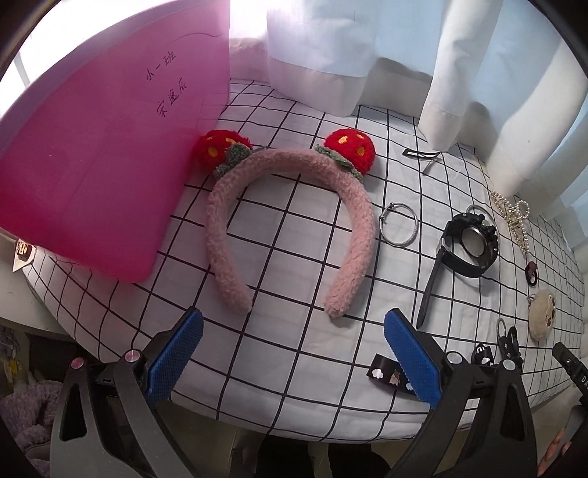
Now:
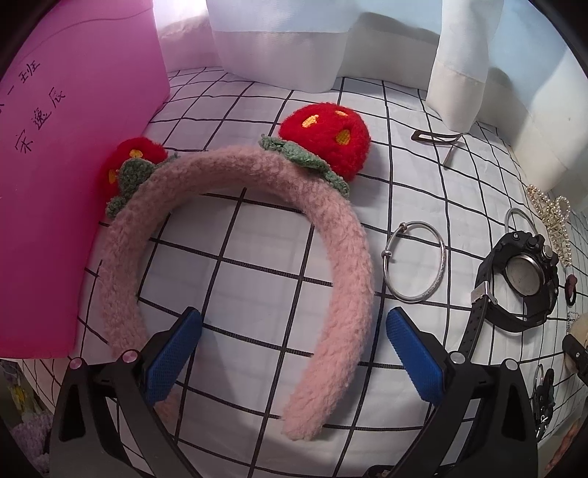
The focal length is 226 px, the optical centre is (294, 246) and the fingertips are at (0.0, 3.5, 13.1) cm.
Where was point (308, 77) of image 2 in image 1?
[337, 105]
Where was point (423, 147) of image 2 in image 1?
[409, 160]
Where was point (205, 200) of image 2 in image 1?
[273, 178]
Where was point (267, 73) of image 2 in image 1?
[308, 98]
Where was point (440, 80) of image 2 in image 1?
[428, 113]
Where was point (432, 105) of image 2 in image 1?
[422, 130]
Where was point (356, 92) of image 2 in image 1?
[367, 118]
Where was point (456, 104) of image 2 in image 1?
[438, 131]
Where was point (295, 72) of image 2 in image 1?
[329, 101]
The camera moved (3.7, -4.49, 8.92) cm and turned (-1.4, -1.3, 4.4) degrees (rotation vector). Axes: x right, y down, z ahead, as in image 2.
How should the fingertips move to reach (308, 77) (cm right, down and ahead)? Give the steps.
Same point in image 1: (337, 105)
Lens distortion: too large to triangulate
Depth ≈ 17.3 cm
Right of the camera ≈ 1.4 cm
Down from the camera ≈ -16.2 cm
From the fingertips = (right, down, depth) - fingertips = (1.4, -16.2, 17.3) - (0.0, 3.5, 13.1) = (1.4, -19.7, 4.2) cm
Would closing now pinch that exact spot? no
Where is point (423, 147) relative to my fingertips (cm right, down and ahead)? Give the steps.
Same point in image 1: (409, 160)
Lens distortion: too large to triangulate
Depth ≈ 16.0 cm
Right of the camera ≈ 11.2 cm
Down from the camera ≈ -8.6 cm
From the fingertips = (right, down, depth) - fingertips = (11.2, -8.6, 16.0) - (0.0, 3.5, 13.1) = (11.2, -12.1, 2.9) cm
Would closing now pinch that exact spot? no
